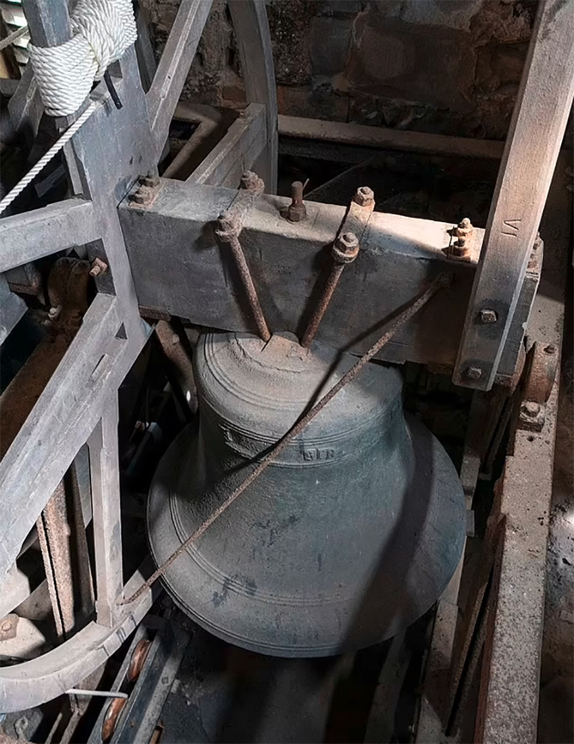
Quick check: how far is the wooden slat located at (x=106, y=512) from the wooden plank located at (x=295, y=271)? Tell me briefly.
Looks like 0.78 m.

What's the z-distance of the bronze bell located at (x=306, y=505) from the camera? Tell me briefly.
I'd estimate 2.54 m.

Measure the diagonal rusted metal rod located at (x=298, y=428) to pixel (x=53, y=274), straight line. Tell me briefly.
Around 0.69 m, point to point.

Checking: how far is the bronze bell located at (x=306, y=505) from pixel (x=281, y=229)? Tell me briefly.
About 0.68 m.

I want to know how far the wooden slat located at (x=106, y=512) is from the camera. Tell me briefly.
The camera is 2.60 m from the wooden slat located at (x=106, y=512).

Please report the distance between the lens and the wooden plank located at (x=295, y=271). Tell me briefly.
That's 2.30 m.

Is the camera more than 1.7 m away from the diagonal rusted metal rod located at (x=298, y=428)? True or false?
true

